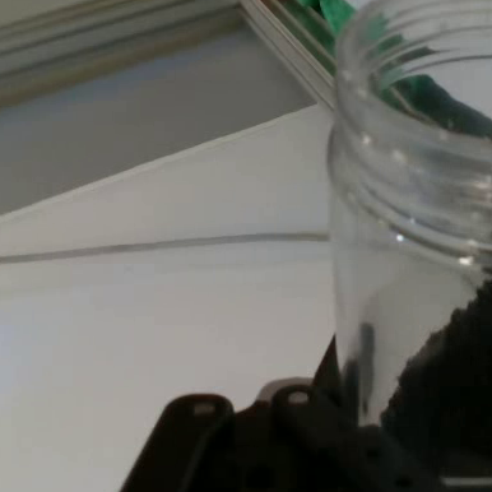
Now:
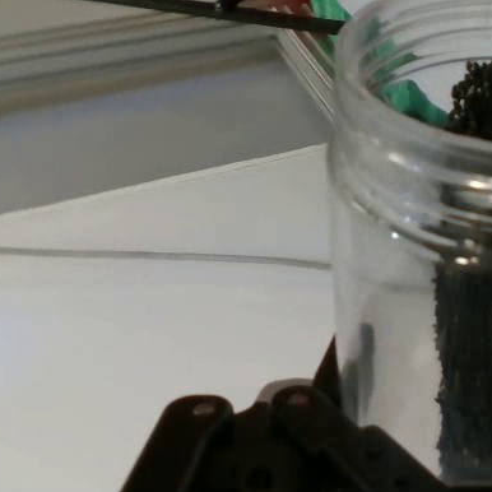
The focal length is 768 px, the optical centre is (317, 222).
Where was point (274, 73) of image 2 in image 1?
[243, 42]
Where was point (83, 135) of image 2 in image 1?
[54, 131]
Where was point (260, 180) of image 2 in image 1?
[240, 155]
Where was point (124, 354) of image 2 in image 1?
[116, 353]
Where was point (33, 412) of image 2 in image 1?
[29, 424]
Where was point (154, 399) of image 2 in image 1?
[158, 395]
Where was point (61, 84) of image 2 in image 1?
[26, 81]
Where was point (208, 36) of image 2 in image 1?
[171, 12]
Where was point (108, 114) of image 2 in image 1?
[78, 105]
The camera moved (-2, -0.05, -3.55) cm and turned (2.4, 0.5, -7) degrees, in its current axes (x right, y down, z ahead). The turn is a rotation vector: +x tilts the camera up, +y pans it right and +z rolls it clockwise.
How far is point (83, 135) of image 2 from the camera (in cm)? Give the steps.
Match in image 1: (54, 131)
Lens distortion: small
Without the rotation = (54, 131) rotated by (-2.4, -0.5, 7) degrees = (59, 132)
Shift in x = 59 - 83 = -24 px
Pixels from centre = 59 - 317 = -258 px
Depth = (focal length * move right - pixels from centre * move ahead) / shift = (768 * (-2) - (-258) * (-3.55)) / (-24) = (-1536 - 915.9) / (-24) = -2451.9 / (-24) = 102.2 cm
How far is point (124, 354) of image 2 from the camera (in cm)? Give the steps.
Match in image 1: (116, 353)
Lens distortion: small
Without the rotation = (116, 353) rotated by (-2.4, -0.5, 7) degrees = (91, 360)
Shift in x = 91 - 124 = -33 px
Pixels from centre = 91 - 317 = -226 px
Depth = (focal length * move right - pixels from centre * move ahead) / shift = (768 * (-2) - (-226) * (-3.55)) / (-33) = (-1536 - 802.3) / (-33) = -2338.3 / (-33) = 70.9 cm
